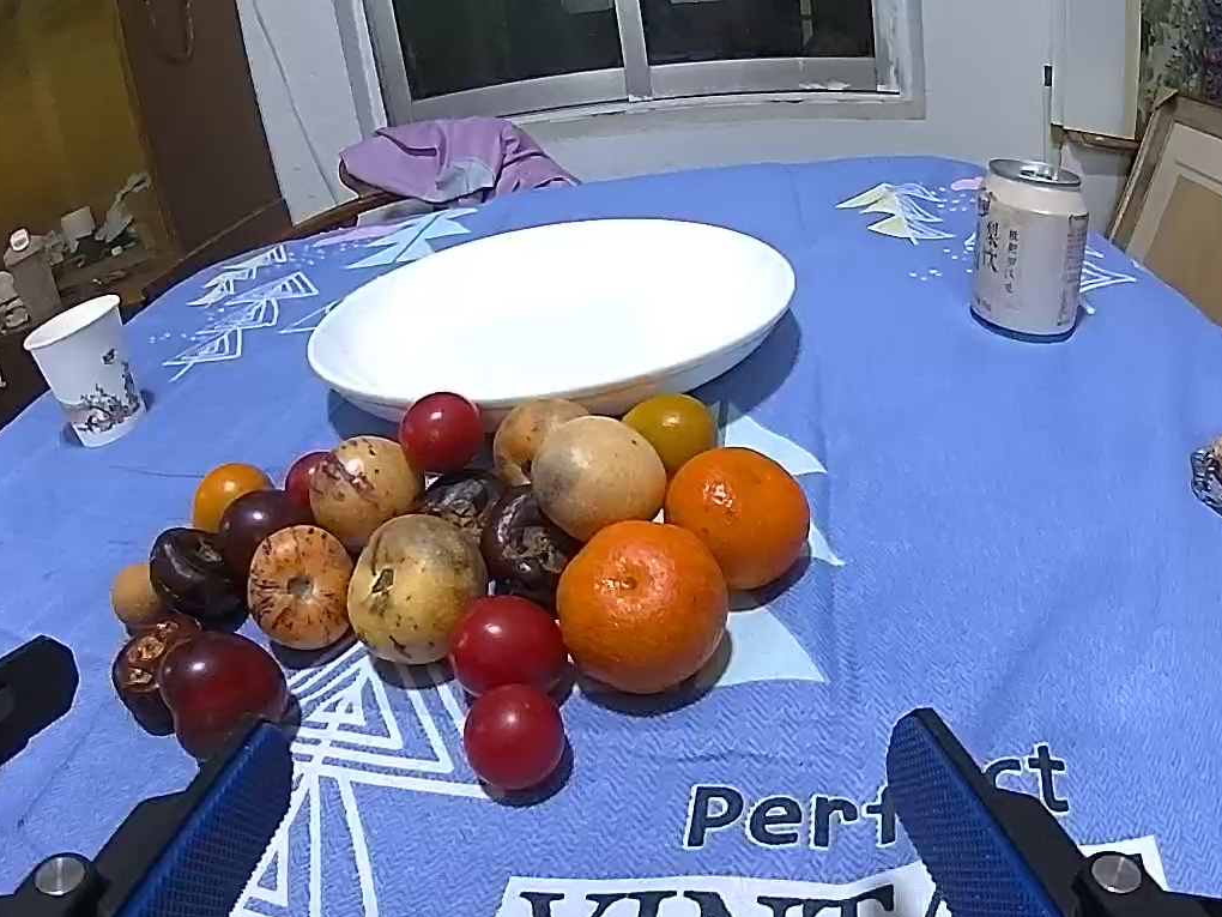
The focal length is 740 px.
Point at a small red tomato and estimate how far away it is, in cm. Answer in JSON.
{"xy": [512, 734], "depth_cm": 17.5}
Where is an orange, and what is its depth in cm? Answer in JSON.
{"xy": [645, 599], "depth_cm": 18.6}
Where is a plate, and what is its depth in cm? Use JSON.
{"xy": [611, 312], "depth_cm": 41.0}
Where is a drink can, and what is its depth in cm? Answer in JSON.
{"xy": [1030, 231], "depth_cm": 30.9}
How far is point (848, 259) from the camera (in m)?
0.451
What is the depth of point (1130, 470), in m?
0.245
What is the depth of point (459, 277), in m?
0.455
